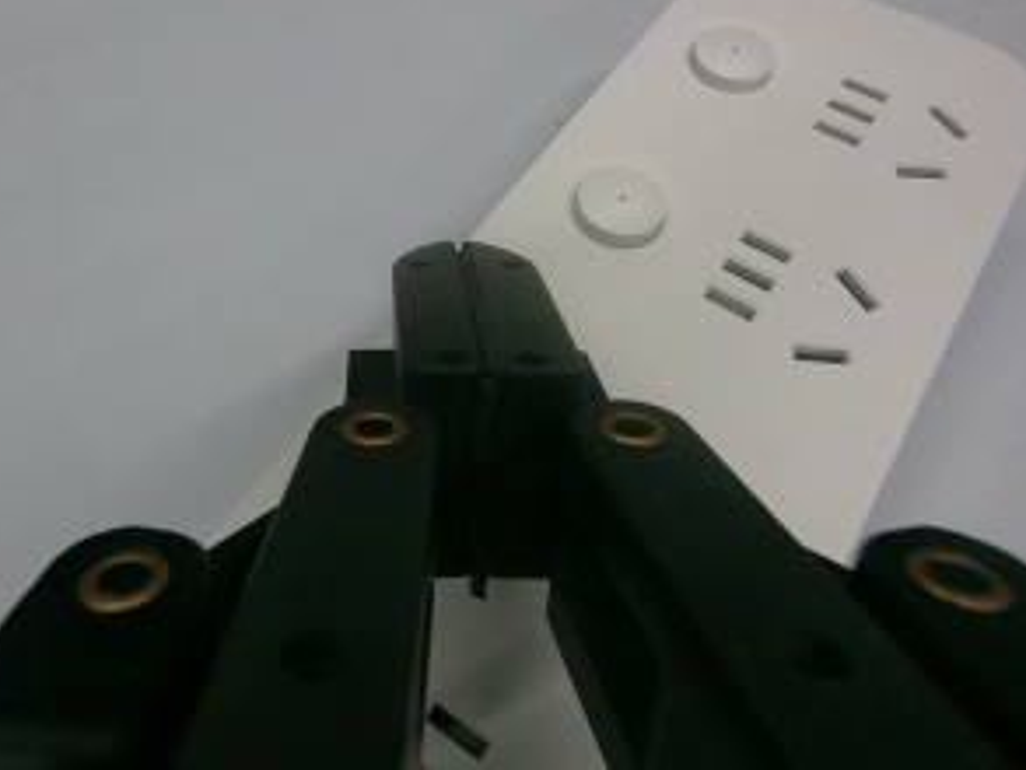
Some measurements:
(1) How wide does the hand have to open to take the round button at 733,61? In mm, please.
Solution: 15 millimeters
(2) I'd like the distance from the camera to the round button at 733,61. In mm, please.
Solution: 135 millimeters
